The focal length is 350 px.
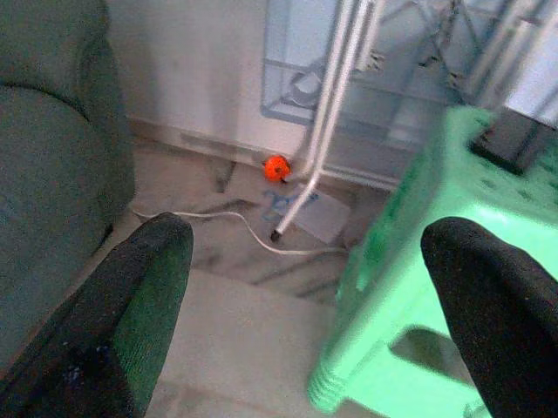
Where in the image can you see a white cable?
(248, 225)

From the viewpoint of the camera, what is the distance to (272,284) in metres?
0.921

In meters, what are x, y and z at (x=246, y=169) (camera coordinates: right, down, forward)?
(-0.115, -0.132, 1.225)

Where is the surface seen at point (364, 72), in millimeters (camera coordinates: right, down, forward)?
(202, -325, 848)

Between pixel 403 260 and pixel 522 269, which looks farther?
pixel 403 260

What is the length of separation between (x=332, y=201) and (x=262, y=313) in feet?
1.468

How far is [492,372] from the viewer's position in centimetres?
7.1

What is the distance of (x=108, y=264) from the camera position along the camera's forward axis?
7.1 centimetres

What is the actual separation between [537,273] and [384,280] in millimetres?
436

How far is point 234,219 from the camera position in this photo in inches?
41.74

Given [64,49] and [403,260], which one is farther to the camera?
[64,49]

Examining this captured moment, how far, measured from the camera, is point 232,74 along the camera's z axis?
3.407 ft

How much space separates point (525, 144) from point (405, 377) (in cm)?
37.6

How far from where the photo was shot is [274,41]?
34.30 inches

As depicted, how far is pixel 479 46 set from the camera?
0.754m

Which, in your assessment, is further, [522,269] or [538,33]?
[538,33]

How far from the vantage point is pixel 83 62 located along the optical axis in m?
0.675
